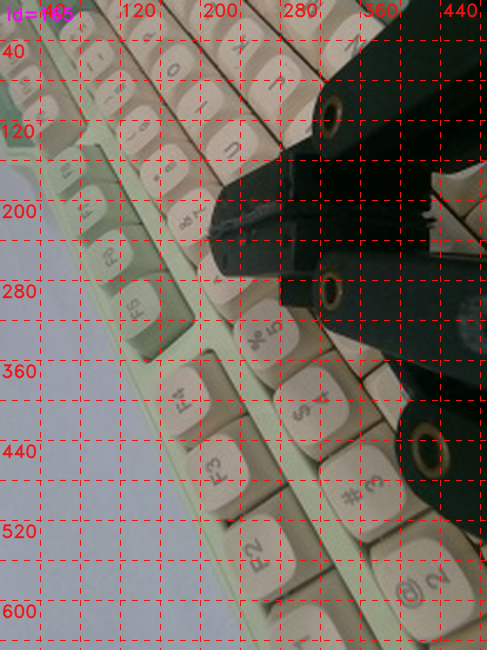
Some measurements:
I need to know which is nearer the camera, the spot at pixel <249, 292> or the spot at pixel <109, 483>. spot at pixel <249, 292>
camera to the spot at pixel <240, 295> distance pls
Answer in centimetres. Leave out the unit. 11.8
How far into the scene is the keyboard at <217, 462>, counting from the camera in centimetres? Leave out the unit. 11.4
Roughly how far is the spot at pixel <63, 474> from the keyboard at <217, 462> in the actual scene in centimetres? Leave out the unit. 11.3
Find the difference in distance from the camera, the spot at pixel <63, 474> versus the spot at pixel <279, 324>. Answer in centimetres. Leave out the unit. 8.9
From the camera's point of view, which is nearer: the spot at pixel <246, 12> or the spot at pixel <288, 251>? spot at pixel <288, 251>
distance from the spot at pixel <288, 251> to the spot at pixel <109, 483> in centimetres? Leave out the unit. 14.1
